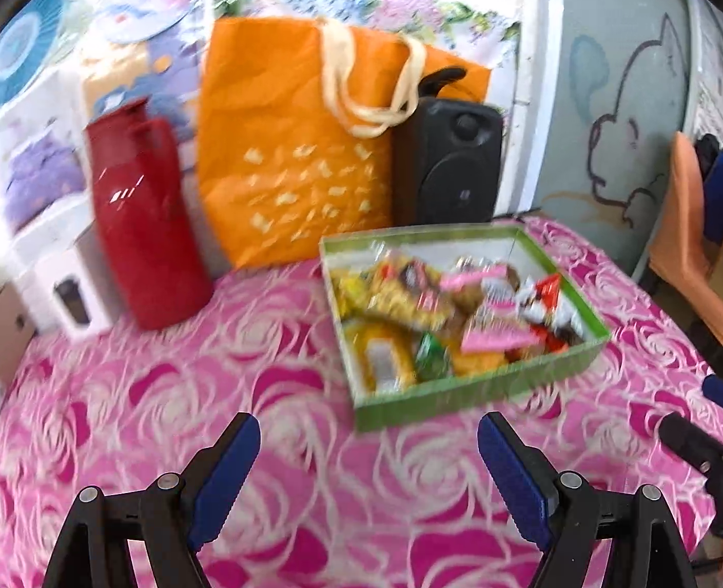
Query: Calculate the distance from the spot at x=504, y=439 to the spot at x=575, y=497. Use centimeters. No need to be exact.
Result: About 3 cm apart.
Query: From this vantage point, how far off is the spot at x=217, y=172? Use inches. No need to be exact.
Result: It's roughly 12 in from the lens.
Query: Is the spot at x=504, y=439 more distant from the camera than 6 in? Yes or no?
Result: No.
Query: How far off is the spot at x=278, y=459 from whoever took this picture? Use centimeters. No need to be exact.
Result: It's roughly 24 cm from the lens.
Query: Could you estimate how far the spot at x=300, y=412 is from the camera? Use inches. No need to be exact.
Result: The depth is 11 in.
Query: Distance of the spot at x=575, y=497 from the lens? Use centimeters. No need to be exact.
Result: Around 5 cm.
